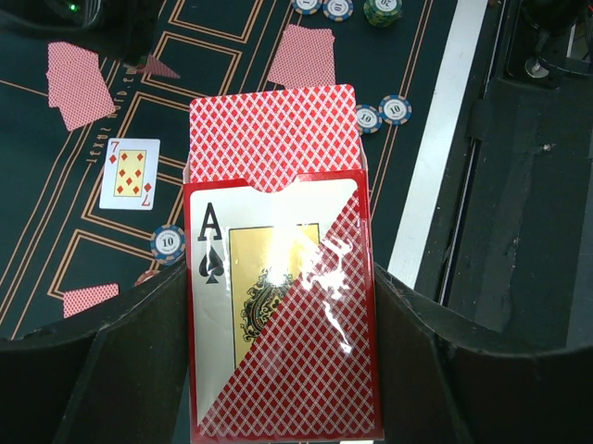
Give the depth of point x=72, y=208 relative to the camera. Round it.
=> The camera is 42 centimeters from point x=72, y=208.
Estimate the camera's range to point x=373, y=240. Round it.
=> The depth is 42 centimeters.
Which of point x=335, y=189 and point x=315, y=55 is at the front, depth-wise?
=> That's point x=335, y=189.
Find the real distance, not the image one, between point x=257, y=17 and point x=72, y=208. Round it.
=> About 33 centimeters.
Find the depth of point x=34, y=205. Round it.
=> Its depth is about 42 centimeters.
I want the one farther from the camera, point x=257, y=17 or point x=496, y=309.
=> Farther: point x=257, y=17
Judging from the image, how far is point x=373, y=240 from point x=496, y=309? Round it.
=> Around 15 centimeters, point to point.
